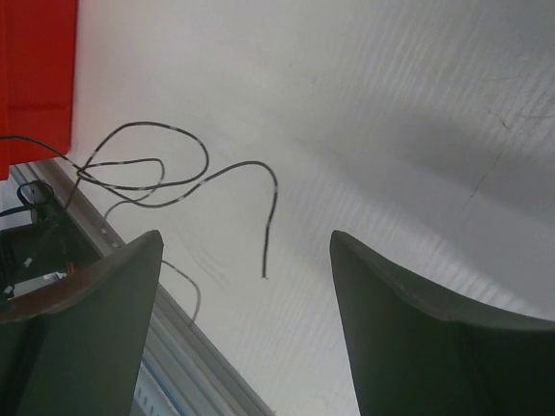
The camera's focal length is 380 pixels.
Which way is the red tray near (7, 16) from the gripper, left or right?
left
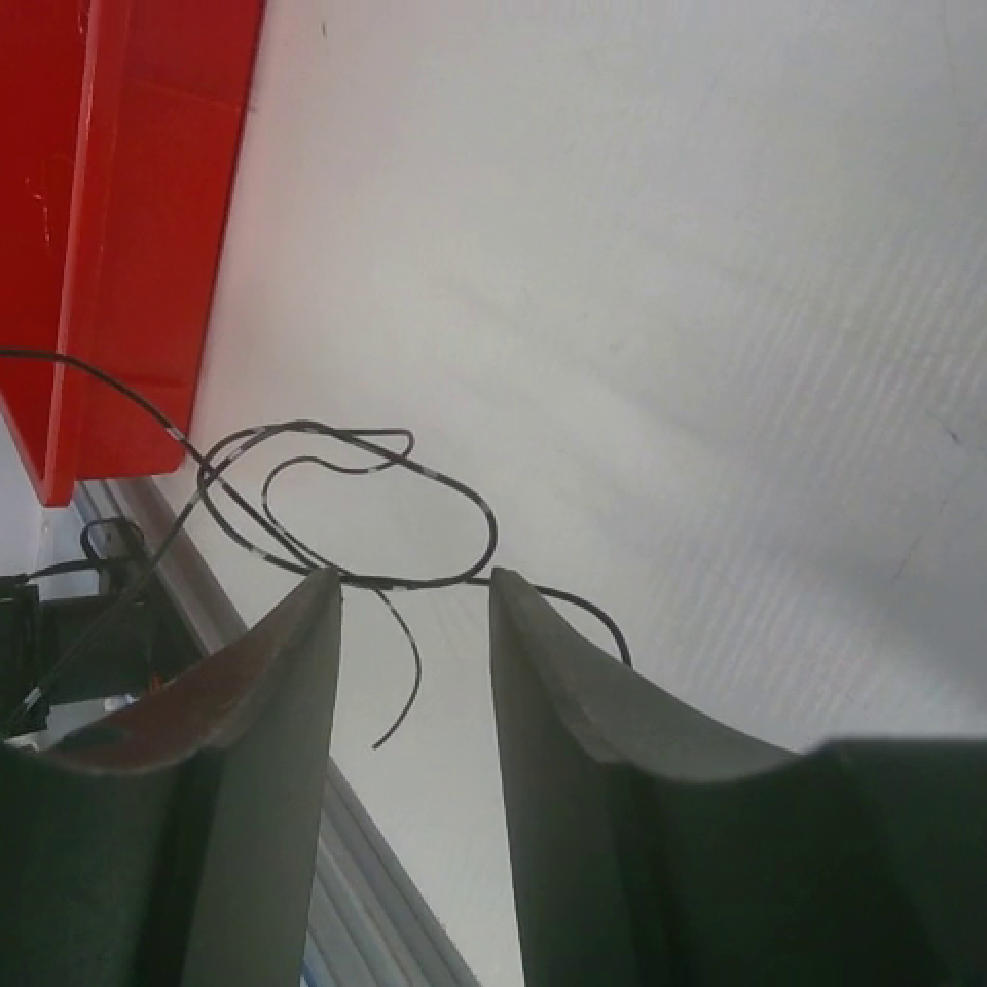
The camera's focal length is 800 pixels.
Which way is the red tray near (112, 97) from the gripper, left or right?
left
